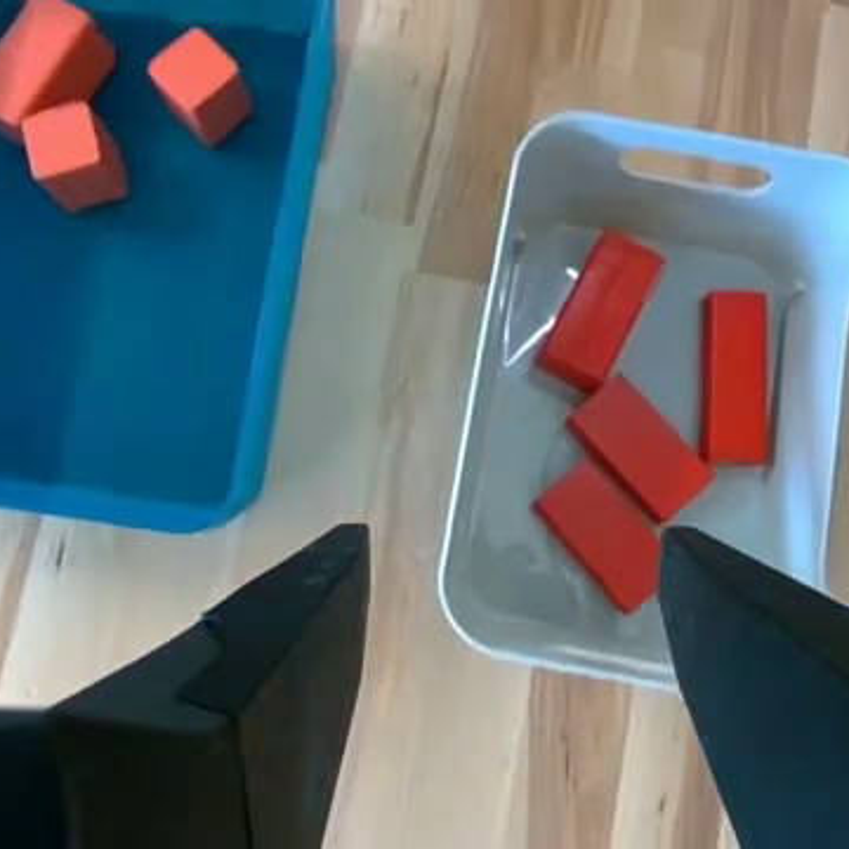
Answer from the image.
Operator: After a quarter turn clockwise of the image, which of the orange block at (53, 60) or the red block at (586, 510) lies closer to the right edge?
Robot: the orange block
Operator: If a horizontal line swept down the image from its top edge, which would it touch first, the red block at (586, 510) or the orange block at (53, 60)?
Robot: the orange block
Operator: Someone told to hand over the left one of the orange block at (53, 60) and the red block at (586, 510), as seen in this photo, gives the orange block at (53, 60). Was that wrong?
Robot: no
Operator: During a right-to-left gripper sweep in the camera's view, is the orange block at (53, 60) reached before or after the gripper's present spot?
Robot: after
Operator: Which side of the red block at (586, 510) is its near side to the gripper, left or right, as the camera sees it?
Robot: left
